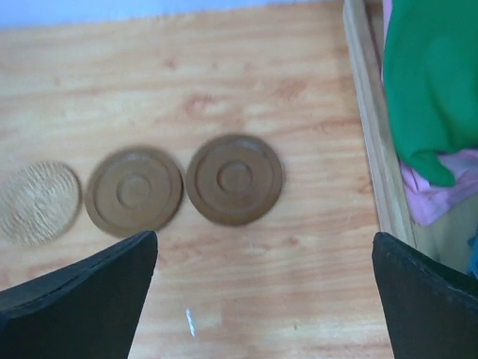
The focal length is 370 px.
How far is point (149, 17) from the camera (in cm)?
50.3
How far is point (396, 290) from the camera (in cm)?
12.1
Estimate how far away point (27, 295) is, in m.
0.082
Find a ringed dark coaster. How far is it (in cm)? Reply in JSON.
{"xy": [234, 172], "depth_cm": 41.7}
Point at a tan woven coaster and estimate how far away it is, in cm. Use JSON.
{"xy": [39, 198], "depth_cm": 41.7}
